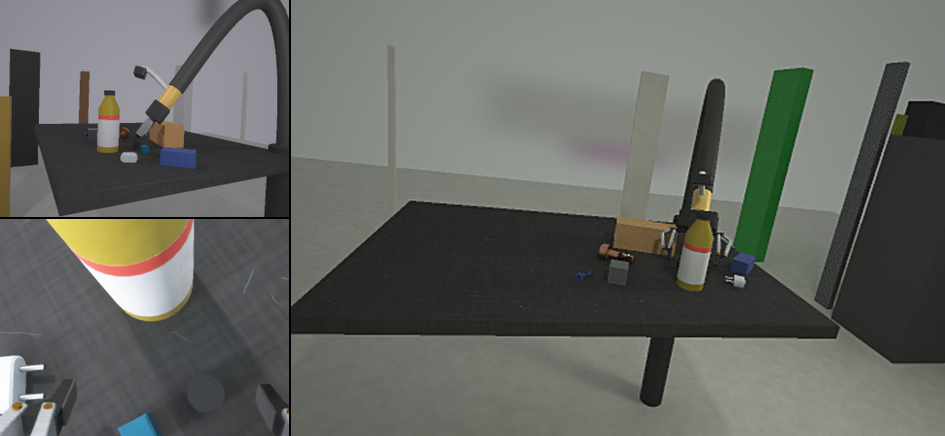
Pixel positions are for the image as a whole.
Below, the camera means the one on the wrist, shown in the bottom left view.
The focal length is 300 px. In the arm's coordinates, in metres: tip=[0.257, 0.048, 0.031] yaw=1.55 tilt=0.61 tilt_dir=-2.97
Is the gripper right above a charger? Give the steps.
Charger: at (5, 383)
Where the gripper would land, going straight down: (169, 390)
Gap right in the image ≈ -0.106 m
Gap up in the image ≈ 0.002 m
Image right, in the arm's axes = (cos(yaw), sin(yaw)) = (cos(1.55), sin(1.55)) = (0.021, 1.000)
Image up, in the arm's axes = (-sin(yaw), cos(yaw)) = (-1.000, 0.021)
Move = gap right · image right + gap up · image up = -0.106 · (0.021, 1.000) + 0.002 · (-1.000, 0.021) = (-0.004, -0.106) m
Goal = tip + move = (0.257, 0.048) + (-0.004, -0.106) = (0.253, -0.058) m
Length of the move = √((-0.004)² + (-0.106)²) = 0.106 m
Lined up (within 0.02 m)? 0.106 ≥ 0.02, so no
